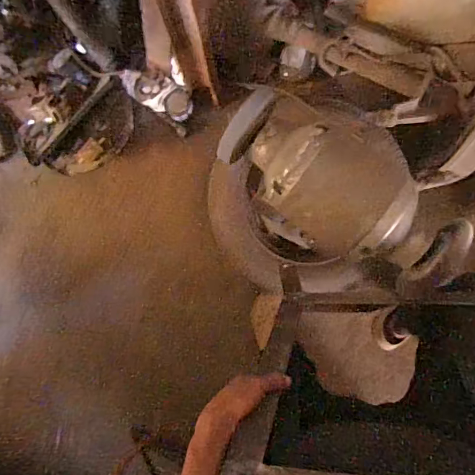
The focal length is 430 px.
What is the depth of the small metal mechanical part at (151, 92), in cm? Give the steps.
Edges: (119, 77), (193, 107)
True size: about 22.3 cm
Apparent size = sqrt((193 - 119)^2 + (107 - 77)^2) = 80 px
Depth = focal length * true size / apparent size = 430 * 22.3 / 80 = 119.9 cm
